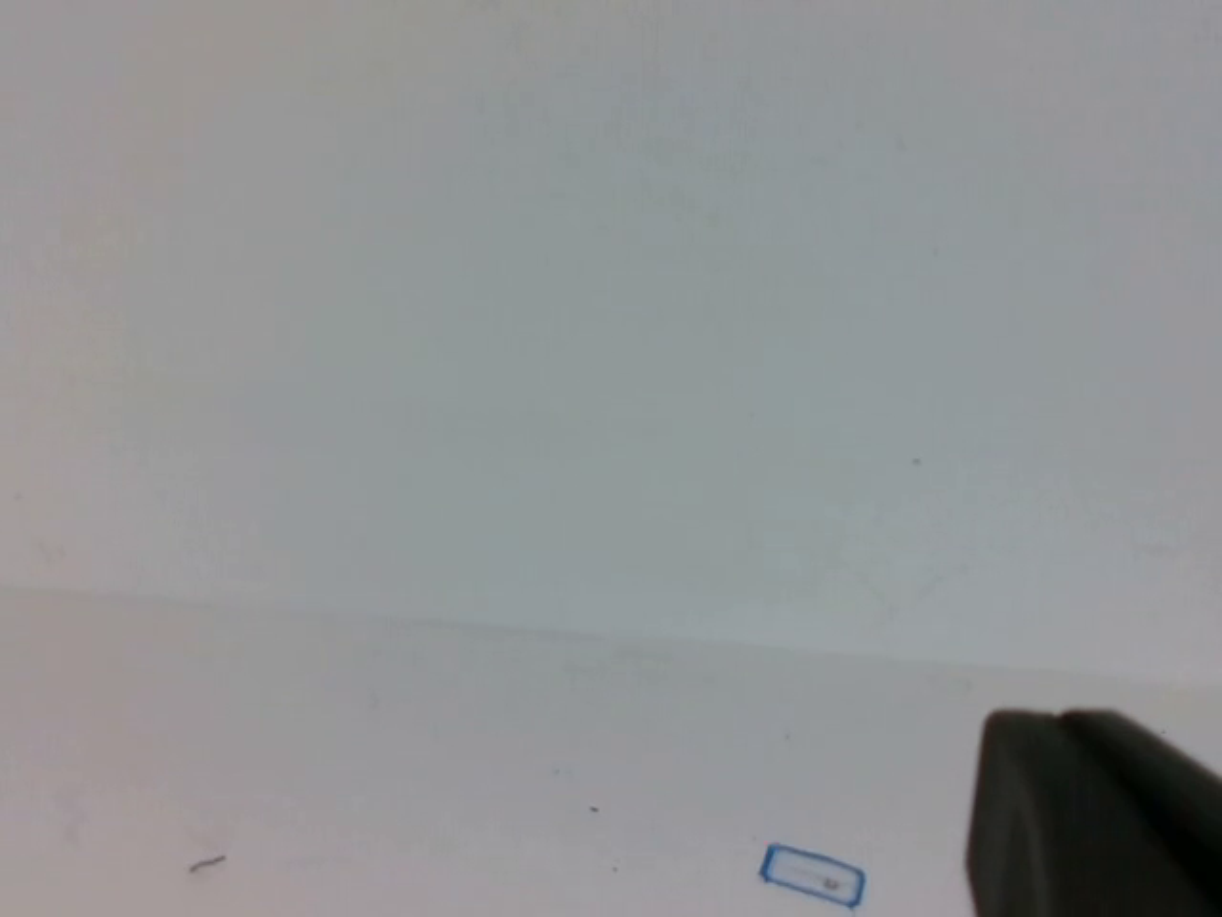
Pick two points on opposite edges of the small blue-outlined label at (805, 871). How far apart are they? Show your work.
Physical size ≈ 3.7 cm
Edges: (763, 858), (864, 890)
Size in the image = √((864 − 763)² + (890 − 858)²) = 106 px
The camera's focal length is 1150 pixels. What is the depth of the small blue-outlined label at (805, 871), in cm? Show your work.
Distance = focal length × physical size / size in the image = 1150 × 3.7 / 106 = 40.1 cm
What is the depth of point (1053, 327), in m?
0.51
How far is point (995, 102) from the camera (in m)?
0.47
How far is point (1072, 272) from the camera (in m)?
0.49
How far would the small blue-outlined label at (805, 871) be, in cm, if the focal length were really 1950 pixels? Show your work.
Distance = focal length × physical size / size in the image = 1950 × 3.7 / 106 = 68.1 cm
